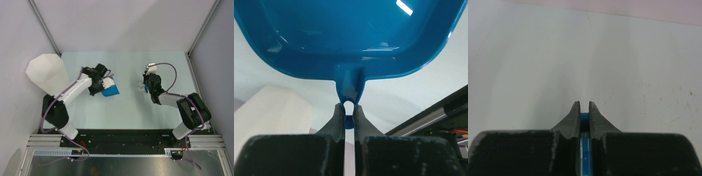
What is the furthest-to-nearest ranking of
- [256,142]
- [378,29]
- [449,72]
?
[449,72] > [378,29] > [256,142]

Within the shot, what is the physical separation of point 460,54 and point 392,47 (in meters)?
0.170

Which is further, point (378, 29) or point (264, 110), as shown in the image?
point (264, 110)

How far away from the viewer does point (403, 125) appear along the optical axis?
14.69 inches

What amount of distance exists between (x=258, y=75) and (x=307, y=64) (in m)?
0.313

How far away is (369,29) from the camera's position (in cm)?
10.7

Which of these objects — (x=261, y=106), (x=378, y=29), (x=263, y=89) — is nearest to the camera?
(x=378, y=29)

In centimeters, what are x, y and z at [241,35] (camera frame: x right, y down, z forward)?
(-21.5, -10.4, 27.0)

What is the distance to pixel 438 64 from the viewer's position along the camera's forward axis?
0.232 metres

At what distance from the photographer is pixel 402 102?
0.313m

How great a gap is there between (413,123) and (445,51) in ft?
0.663

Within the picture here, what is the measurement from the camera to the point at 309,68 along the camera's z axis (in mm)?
105

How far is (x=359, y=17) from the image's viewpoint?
104mm

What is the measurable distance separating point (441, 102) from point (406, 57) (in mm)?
251

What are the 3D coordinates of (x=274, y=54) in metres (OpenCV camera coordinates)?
(-0.054, -0.024, 0.098)

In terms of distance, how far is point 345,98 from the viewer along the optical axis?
12.2 centimetres

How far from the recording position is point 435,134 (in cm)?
33.6

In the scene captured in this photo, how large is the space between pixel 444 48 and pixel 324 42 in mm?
191

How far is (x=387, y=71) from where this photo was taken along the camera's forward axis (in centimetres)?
9.8

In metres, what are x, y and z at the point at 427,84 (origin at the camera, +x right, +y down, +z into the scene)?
(0.140, -0.009, 0.265)

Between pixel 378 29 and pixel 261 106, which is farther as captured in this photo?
pixel 261 106

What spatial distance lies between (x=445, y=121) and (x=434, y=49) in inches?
11.44

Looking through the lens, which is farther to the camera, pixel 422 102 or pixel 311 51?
pixel 422 102
